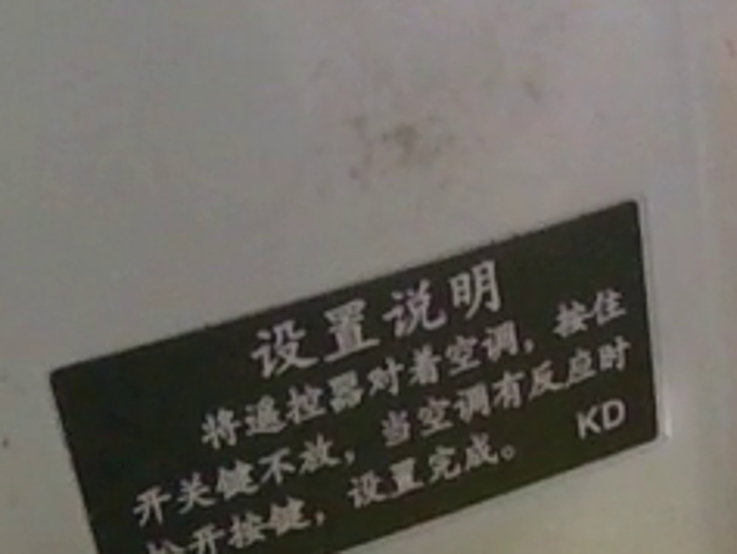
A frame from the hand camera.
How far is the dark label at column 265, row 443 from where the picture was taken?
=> 7.2 cm, roughly.
